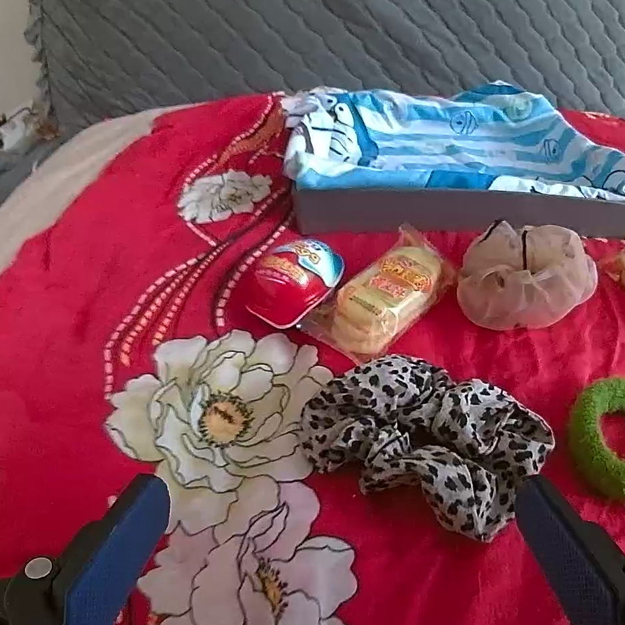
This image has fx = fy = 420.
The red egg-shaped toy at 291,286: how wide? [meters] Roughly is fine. about 0.06 m
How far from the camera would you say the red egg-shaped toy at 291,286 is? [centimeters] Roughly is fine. about 23 cm
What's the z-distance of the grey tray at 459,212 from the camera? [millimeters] about 295 mm
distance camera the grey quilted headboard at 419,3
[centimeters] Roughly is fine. about 49 cm
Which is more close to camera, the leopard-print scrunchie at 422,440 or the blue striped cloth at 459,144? the leopard-print scrunchie
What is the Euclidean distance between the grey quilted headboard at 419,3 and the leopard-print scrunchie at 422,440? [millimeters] about 690 mm
